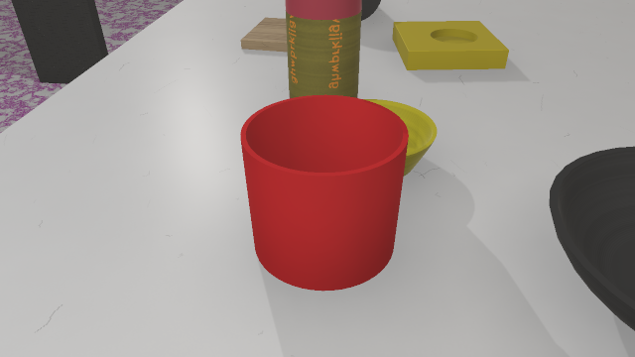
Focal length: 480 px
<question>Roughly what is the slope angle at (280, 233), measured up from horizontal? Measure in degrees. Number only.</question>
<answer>89</answer>
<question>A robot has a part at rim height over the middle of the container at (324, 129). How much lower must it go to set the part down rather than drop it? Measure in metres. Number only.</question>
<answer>0.05</answer>
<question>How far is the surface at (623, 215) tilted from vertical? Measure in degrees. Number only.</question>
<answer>53</answer>
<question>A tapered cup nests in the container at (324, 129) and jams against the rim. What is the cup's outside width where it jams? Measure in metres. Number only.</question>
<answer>0.06</answer>
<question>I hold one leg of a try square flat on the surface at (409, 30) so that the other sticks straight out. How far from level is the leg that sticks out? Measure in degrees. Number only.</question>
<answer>90</answer>
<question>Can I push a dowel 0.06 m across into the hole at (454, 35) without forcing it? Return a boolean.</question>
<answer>false</answer>
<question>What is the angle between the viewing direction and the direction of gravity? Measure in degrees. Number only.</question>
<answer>56</answer>
